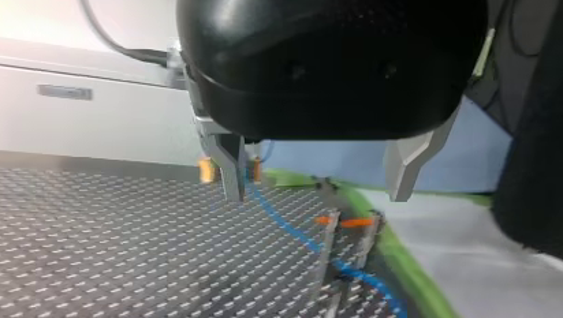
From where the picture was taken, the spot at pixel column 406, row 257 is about 52.6cm away.
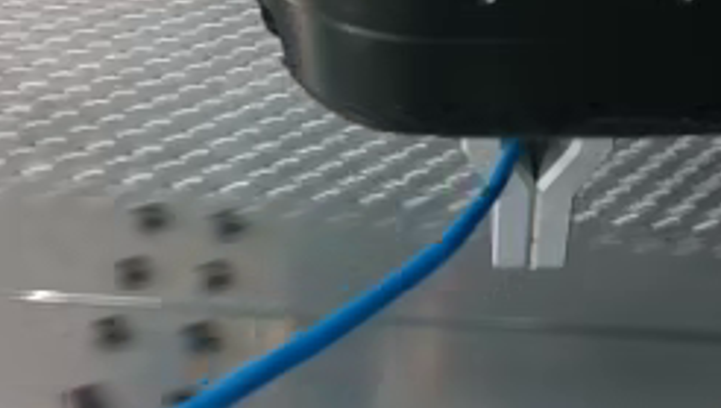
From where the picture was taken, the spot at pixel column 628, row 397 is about 32.5cm away.
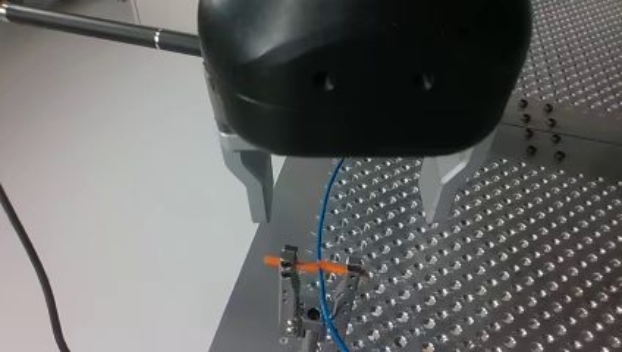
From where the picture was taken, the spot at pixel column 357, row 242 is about 38.7cm away.
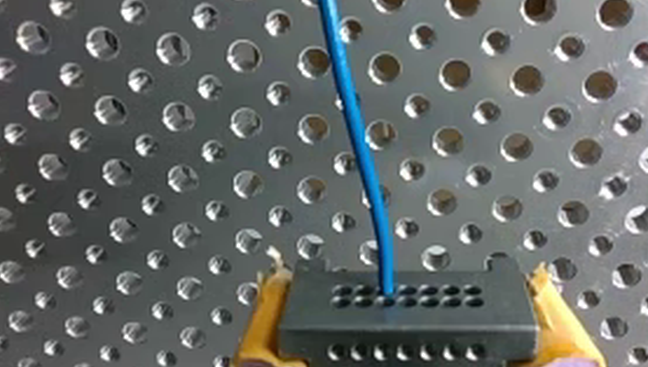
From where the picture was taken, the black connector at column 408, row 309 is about 11.2cm away.
